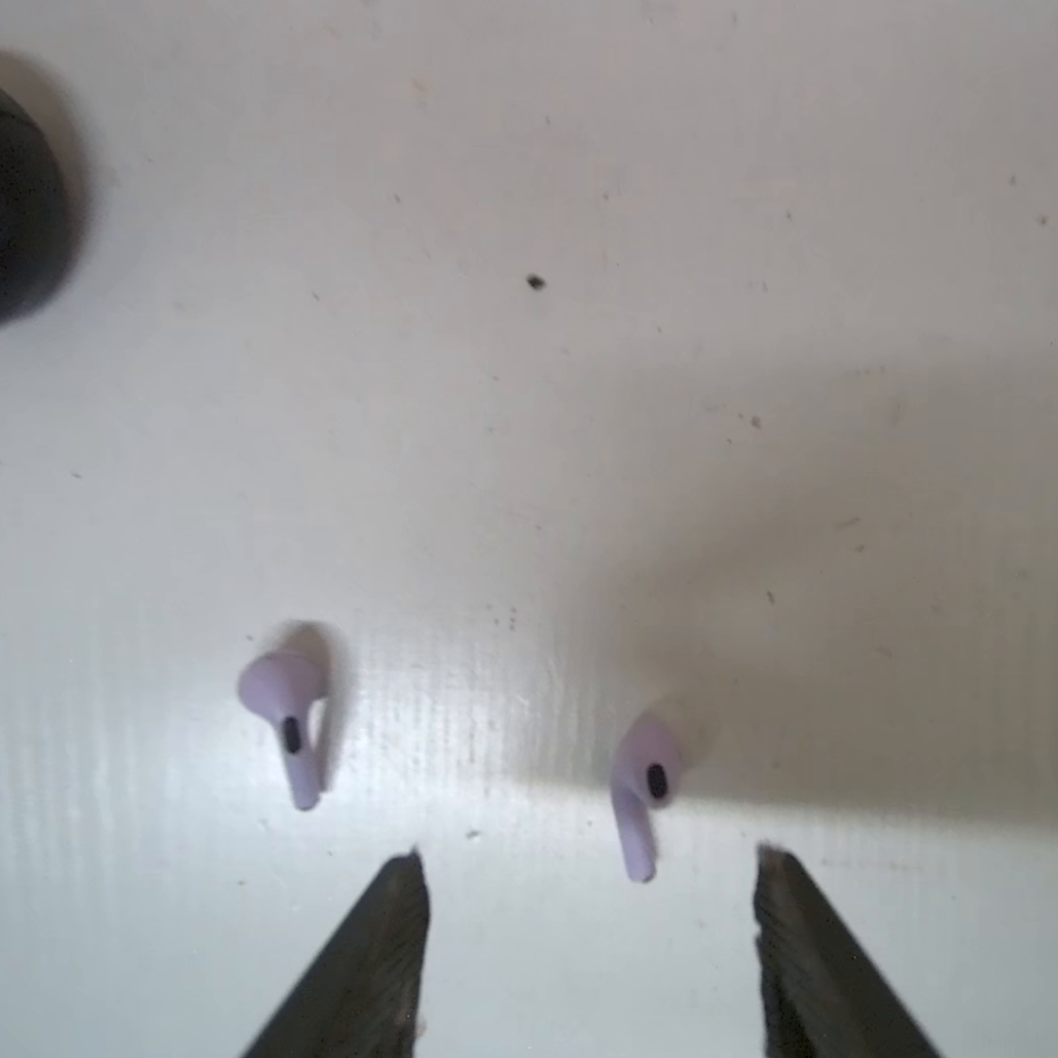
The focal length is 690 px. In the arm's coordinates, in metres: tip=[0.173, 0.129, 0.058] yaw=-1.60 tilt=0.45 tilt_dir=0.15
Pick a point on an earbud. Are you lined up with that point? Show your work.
Earbud: at (645, 768)
Going straight down, the gripper lands at: (603, 749)
Gap right in the picture ≈ 0.009 m
Gap up in the picture ≈ -0.004 m
Picture right, in the arm's axes = (cos(yaw), sin(yaw)) = (cos(-1.60), sin(-1.60)) = (-0.029, -1.000)
Picture up, in the arm's axes = (-sin(yaw), cos(yaw)) = (1.000, -0.029)
Move = gap right · picture right + gap up · picture up = 0.009 · (-0.029, -1.000) + (-0.004) · (1.000, -0.029) = (-0.004, -0.009) m
Target = tip + move = (0.173, 0.129) + (-0.004, -0.009) = (0.169, 0.120) m
Length of the move = √((-0.004)² + (-0.009)²) = 0.010 m
Lined up (within 0.02 m)? 0.010 < 0.02, so yes
